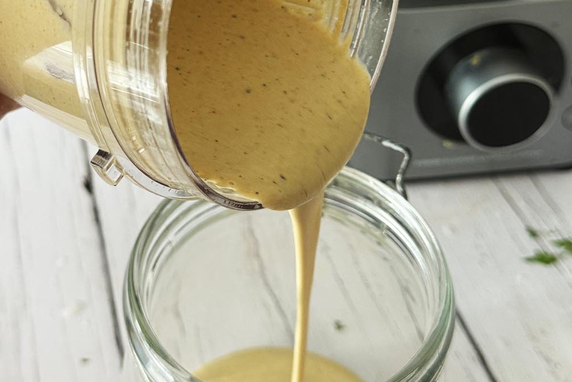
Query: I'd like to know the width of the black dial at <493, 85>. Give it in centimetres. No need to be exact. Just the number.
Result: 6
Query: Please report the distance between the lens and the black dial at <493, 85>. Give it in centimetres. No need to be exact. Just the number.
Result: 54
